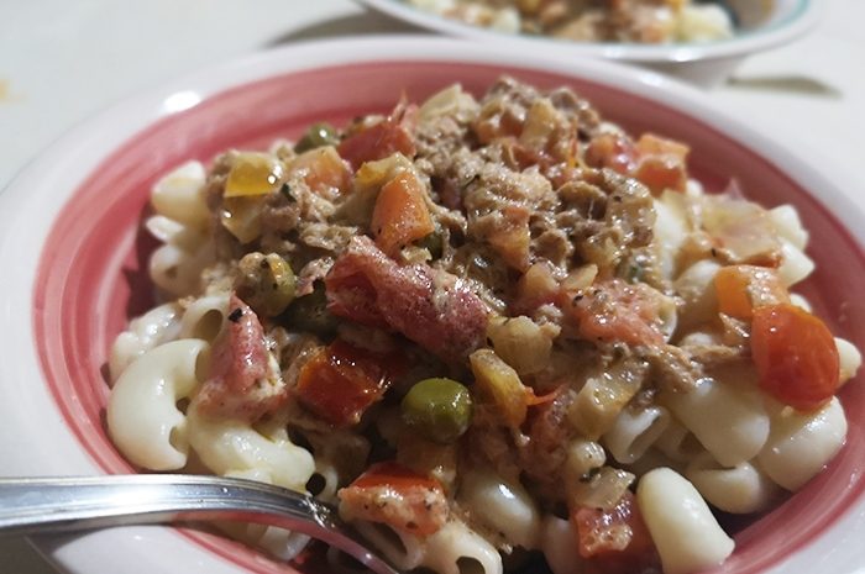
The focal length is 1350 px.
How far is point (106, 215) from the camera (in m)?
0.229
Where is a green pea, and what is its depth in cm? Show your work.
Location: (438, 409)
Endpoints: (403, 400), (470, 417)
Size in pixels = sqrt((470 - 403)**2 + (417 - 400)**2) = 69 px
True size ~ 1.0 cm
Depth = focal length * true size / size in pixels = 1350 * 1.0 / 69 = 19.6 cm
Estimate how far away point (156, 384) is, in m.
0.203
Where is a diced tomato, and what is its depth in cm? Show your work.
Location: (407, 300)
Endpoints: (331, 268), (485, 335)
Size in pixels = sqrt((485 - 331)**2 + (335 - 268)**2) = 168 px
True size ~ 2.5 cm
Depth = focal length * true size / size in pixels = 1350 * 2.5 / 168 = 20.1 cm
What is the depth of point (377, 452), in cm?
21.1
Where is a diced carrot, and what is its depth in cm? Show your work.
Location: (795, 356)
Endpoints: (767, 305), (821, 406)
Size in pixels = sqrt((821 - 767)**2 + (406 - 305)**2) = 115 px
True size ~ 1.7 cm
Depth = focal length * true size / size in pixels = 1350 * 1.7 / 115 = 20.0 cm
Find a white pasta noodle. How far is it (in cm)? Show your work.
Location: (155, 405)
Endpoints: (139, 464), (173, 341)
Size in pixels = sqrt((173 - 139)**2 + (464 - 341)**2) = 128 px
True size ~ 1.9 cm
Depth = focal length * true size / size in pixels = 1350 * 1.9 / 128 = 20.0 cm
